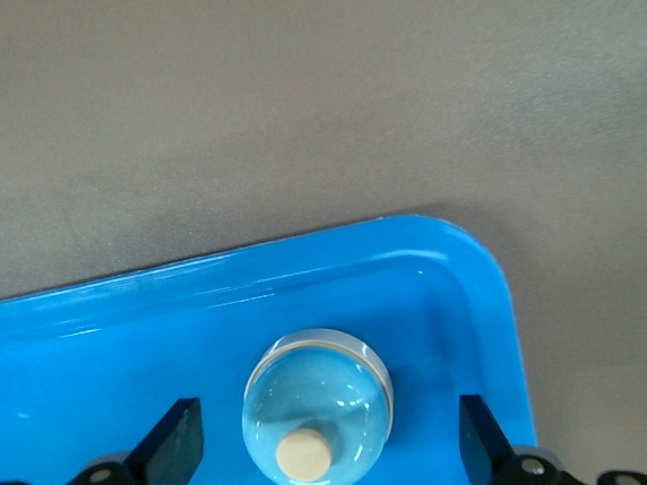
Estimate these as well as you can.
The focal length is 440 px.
The Euclidean distance from the gripper fingertips to the blue tray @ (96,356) is 11.6cm.
